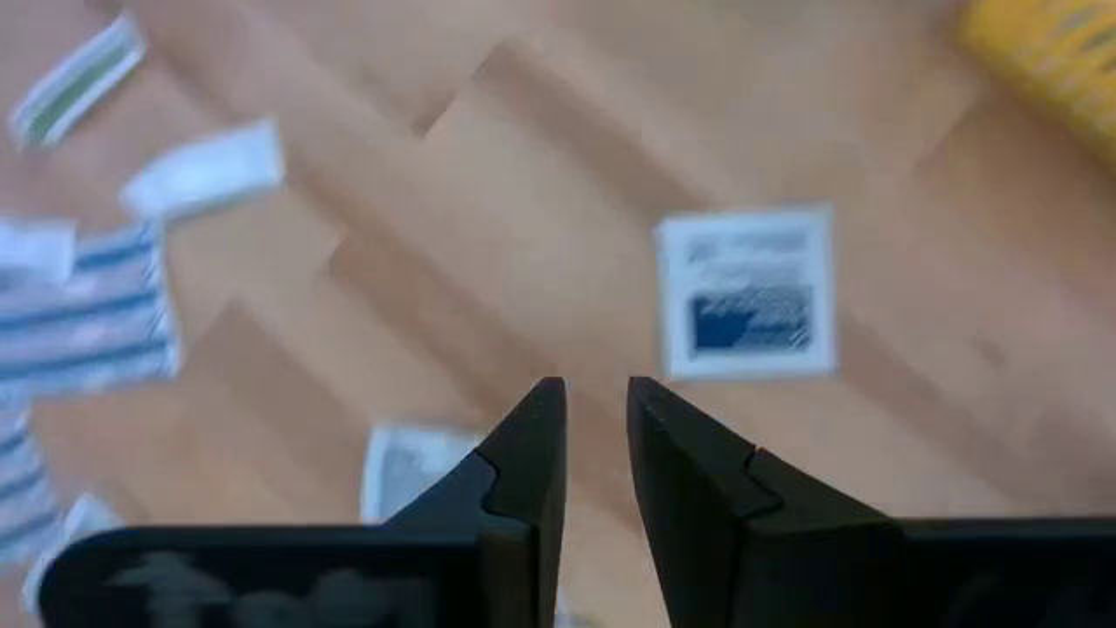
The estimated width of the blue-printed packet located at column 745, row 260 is 2.0 inches.
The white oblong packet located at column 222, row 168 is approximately 1.0 inches in width.
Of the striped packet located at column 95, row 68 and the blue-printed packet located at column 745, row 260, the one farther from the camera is the striped packet.
